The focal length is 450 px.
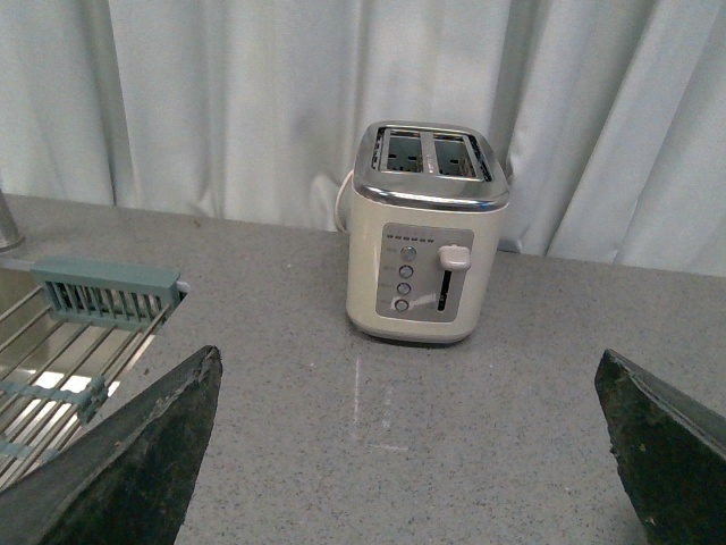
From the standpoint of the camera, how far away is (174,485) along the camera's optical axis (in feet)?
0.261

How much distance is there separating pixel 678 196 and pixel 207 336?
63.8 centimetres

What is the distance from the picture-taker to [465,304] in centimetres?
45.9

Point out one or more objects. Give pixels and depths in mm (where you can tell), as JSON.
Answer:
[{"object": "cream toaster", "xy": [428, 233], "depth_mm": 411}, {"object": "wire dish rack", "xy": [68, 329]}]

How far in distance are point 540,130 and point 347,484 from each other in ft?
1.521

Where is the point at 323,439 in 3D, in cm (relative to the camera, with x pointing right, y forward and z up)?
(-3.4, 39.3, -13.9)

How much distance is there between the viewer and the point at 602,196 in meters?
0.611

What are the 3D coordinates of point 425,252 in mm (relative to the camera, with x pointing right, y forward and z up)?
(59, 421, 25)

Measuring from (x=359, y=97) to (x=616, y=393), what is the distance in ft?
1.917

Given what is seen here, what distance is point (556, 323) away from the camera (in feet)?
1.811

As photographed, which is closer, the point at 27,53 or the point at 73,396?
the point at 73,396

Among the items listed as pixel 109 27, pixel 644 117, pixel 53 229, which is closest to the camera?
pixel 644 117

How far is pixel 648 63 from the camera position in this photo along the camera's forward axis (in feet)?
1.687

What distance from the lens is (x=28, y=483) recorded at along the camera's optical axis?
6.1 centimetres

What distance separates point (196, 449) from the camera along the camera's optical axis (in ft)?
0.286

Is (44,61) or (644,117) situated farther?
(44,61)

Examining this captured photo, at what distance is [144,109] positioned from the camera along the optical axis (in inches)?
24.79

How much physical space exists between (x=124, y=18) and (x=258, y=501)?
23.06 inches
